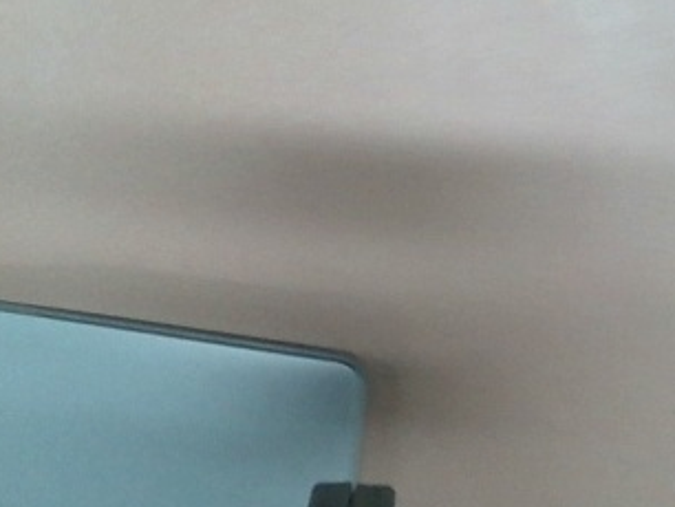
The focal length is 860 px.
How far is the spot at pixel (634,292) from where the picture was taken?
297 millimeters.
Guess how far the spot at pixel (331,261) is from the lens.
313 millimeters.
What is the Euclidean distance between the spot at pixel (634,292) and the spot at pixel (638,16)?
96 millimeters.
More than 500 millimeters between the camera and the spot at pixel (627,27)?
No.
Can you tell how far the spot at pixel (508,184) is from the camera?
297 millimeters.
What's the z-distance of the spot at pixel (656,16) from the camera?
278 millimeters.
